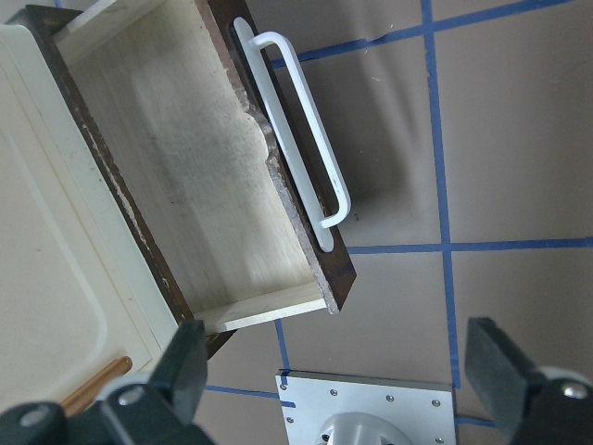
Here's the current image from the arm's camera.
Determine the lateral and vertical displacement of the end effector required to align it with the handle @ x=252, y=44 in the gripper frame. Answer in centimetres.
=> 5.7 centimetres to the left / 13.7 centimetres up
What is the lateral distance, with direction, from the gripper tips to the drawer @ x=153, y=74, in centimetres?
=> 16.3 centimetres to the left
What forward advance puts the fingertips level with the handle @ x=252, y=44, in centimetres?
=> 21.5 centimetres
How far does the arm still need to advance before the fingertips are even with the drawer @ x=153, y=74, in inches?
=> 11.2 inches
